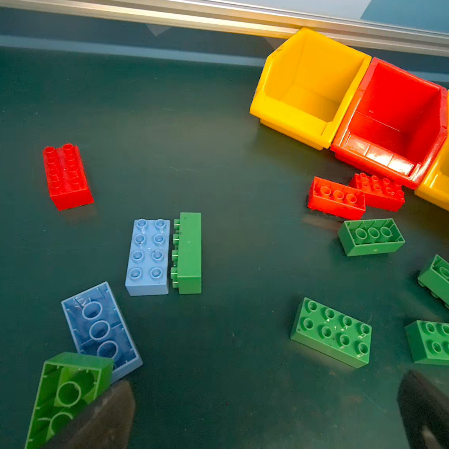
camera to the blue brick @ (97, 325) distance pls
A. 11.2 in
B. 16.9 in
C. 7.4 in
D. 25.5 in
C
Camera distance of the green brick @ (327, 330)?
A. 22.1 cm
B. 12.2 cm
A
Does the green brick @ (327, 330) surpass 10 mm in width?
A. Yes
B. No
A
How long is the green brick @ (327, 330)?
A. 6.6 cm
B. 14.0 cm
A
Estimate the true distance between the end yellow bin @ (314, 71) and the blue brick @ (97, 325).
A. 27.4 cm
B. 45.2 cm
B
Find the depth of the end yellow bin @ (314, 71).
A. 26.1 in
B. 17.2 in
B
